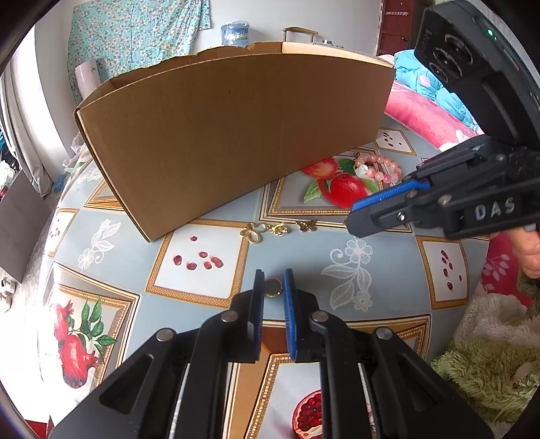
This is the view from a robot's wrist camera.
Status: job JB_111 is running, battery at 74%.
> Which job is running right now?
JB_111
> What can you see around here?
I can see a patterned table, a large brown box, some small metallic trinkets, a pink beaded loop, a black gripper, part of a hand, and some fabrics in the background.
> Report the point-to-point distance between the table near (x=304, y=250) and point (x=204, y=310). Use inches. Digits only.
3.1
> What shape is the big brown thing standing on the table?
It is a rectangular box shape with straight edges.
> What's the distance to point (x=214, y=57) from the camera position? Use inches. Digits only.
9.1
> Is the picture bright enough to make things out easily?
Yes, the scene is well lit and easy to make out.
